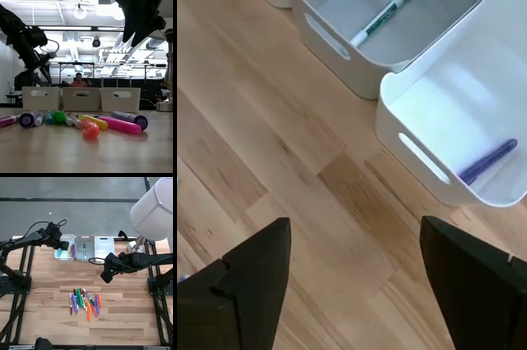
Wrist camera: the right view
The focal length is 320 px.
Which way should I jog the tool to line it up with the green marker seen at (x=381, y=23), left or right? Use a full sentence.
For alignment with the green marker seen at (x=381, y=23), the direction of travel is right.
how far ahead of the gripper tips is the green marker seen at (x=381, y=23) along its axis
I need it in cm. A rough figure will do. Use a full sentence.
The approach-axis offset between the TCP and the green marker seen at (x=381, y=23) is 28cm.
